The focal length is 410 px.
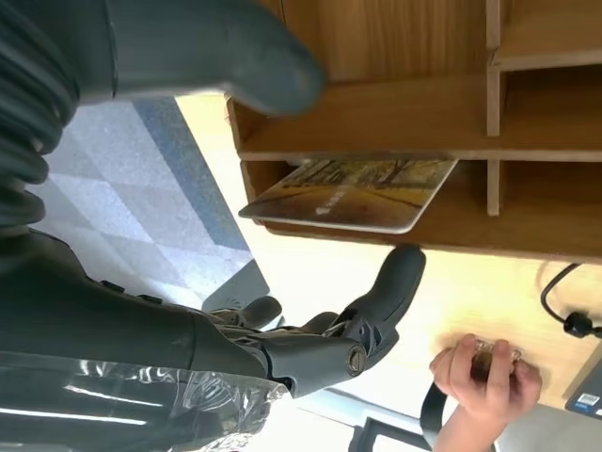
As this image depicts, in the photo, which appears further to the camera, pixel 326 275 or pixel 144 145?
pixel 144 145

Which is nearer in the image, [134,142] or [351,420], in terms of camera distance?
[134,142]

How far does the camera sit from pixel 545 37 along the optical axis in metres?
0.114

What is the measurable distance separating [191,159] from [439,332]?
1.528m

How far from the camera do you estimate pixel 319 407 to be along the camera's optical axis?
11.966ft

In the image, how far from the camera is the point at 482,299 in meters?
0.392

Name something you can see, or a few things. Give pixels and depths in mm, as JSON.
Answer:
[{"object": "room key card", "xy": [351, 195], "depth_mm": 118}]

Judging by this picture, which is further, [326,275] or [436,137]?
[326,275]

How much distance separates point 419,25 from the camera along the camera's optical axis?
16.7 cm

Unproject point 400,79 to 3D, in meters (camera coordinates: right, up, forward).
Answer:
(0.044, 0.065, 0.179)

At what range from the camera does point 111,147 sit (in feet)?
6.502

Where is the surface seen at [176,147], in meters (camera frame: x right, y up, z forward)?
(-0.533, 0.337, 1.770)

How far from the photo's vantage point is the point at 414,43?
17.1 centimetres

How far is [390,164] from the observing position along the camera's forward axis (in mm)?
136

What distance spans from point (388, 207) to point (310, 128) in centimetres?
7.3

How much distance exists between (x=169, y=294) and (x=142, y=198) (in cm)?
127.2

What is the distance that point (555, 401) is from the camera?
0.486 meters

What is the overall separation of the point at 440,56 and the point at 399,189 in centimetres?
8.7
